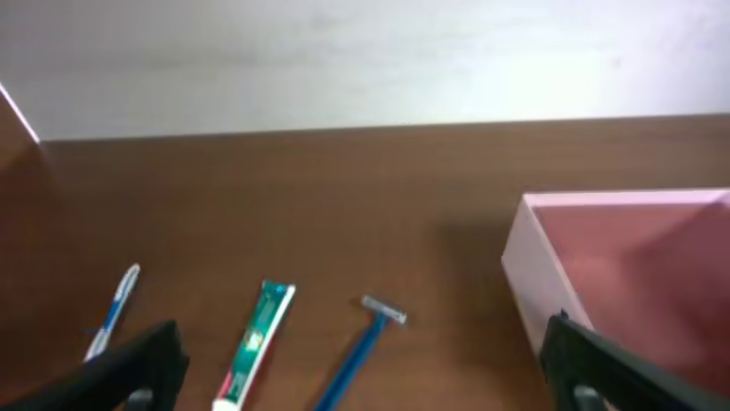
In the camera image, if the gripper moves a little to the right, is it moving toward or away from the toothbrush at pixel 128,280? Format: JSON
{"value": "away from"}
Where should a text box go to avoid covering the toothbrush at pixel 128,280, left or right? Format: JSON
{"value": "right"}
